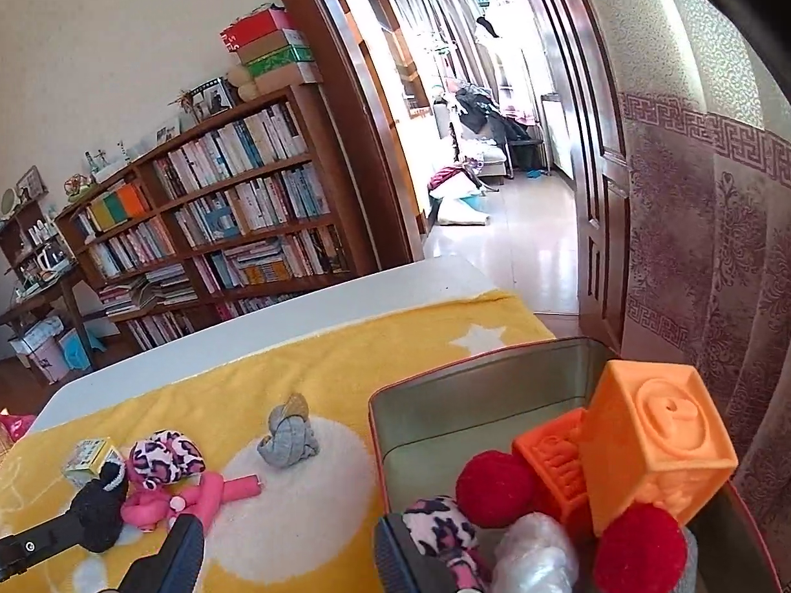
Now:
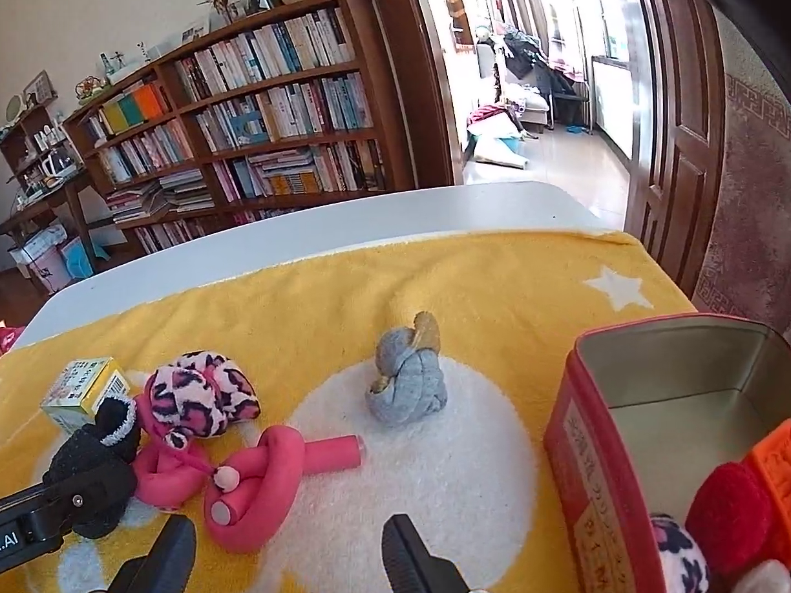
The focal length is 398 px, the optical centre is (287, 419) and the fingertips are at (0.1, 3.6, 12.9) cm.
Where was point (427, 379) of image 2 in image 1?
[294, 434]
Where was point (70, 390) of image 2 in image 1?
[82, 459]
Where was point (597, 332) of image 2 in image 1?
[392, 389]
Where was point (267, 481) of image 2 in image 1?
[199, 505]
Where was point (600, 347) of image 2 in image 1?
[400, 397]
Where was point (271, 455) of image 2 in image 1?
[202, 490]
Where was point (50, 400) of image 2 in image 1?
[68, 466]
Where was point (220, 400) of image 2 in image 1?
[176, 459]
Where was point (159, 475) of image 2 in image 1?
[140, 506]
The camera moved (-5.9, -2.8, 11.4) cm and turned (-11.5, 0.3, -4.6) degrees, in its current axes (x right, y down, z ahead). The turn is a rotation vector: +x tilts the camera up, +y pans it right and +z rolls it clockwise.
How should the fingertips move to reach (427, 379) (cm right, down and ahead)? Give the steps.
Match in image 1: (294, 434)
Lens distortion: small
Corrected for the turn = (294, 434) rotated by (11.5, -0.3, 4.6) degrees = (294, 354)
Disparity in x = 294 − 427 = -133 px
Pixels from centre = 294 − 287 = 7 px
Depth = (focal length × move right − pixels from centre × move ahead) / disparity = (398 × (-5.9) − 7 × 11.4) / (-133) = (-2348.2 − 79.8) / (-133) = -2428 / (-133) = 18.3 cm
Right of the camera ≈ 6.8 cm
Down from the camera ≈ -1.9 cm
Offset = (right, down, depth) − fingertips = (6.8, -1.9, 18.3) − (0.1, 3.6, 12.9) = (6.7, -5.5, 5.4) cm
If I closed now, would that point be between the fingertips? no
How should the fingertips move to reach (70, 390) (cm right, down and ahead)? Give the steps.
Match in image 1: (82, 459)
Lens distortion: too large to triangulate
Estimated depth ≈ 23.7 cm
Right of the camera ≈ -14.5 cm
Down from the camera ≈ -2.0 cm
Offset = (right, down, depth) − fingertips = (-14.5, -2.0, 23.7) − (0.1, 3.6, 12.9) = (-14.6, -5.6, 10.8) cm
If I closed now, would that point be between the fingertips? no
